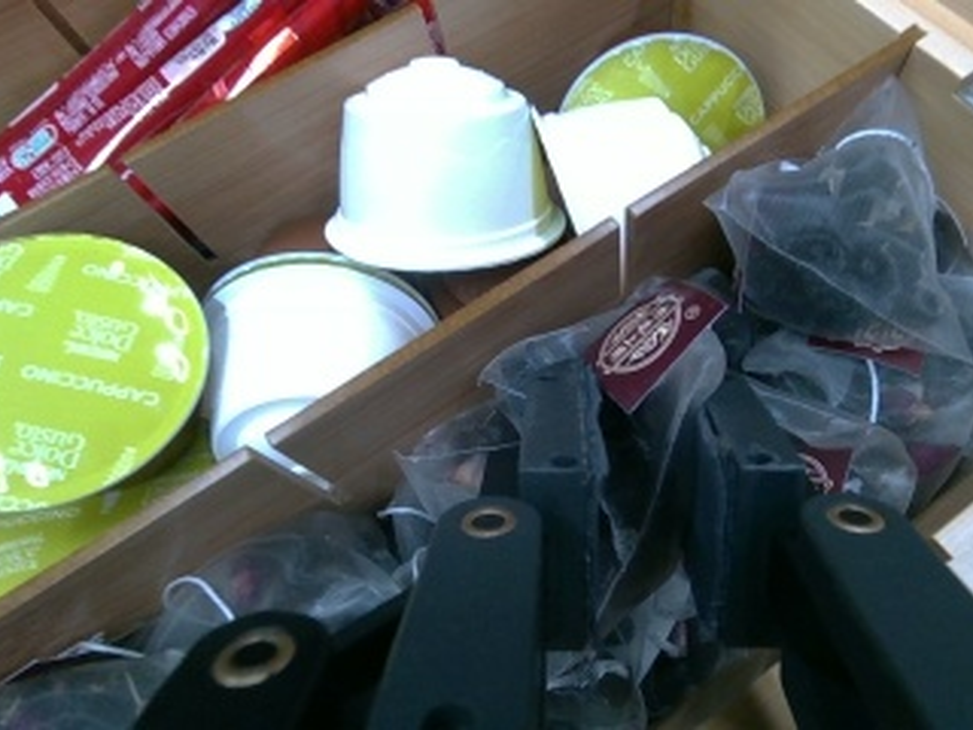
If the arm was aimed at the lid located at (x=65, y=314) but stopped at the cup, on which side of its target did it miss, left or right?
right
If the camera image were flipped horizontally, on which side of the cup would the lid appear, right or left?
right
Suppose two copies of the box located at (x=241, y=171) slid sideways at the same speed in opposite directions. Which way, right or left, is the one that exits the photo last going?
right
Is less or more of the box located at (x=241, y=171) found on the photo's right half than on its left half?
less
